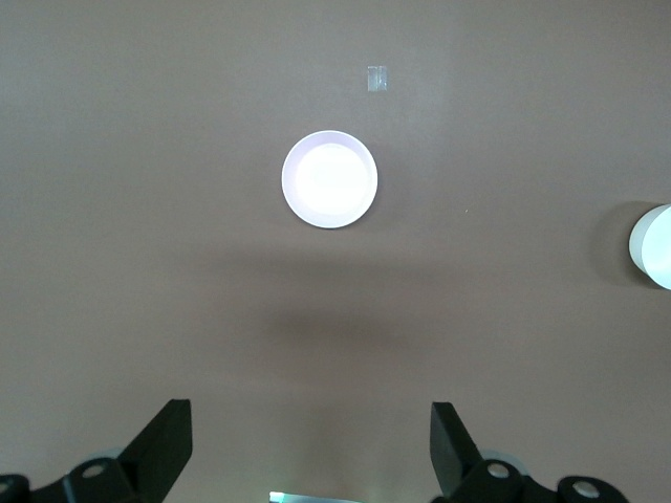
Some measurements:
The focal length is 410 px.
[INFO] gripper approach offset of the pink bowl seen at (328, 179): 0.389 metres
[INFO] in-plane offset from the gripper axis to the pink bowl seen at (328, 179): left: 0.004 metres, up: 0.130 metres
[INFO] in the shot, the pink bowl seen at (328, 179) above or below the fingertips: above
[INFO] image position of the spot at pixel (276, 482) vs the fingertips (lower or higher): lower
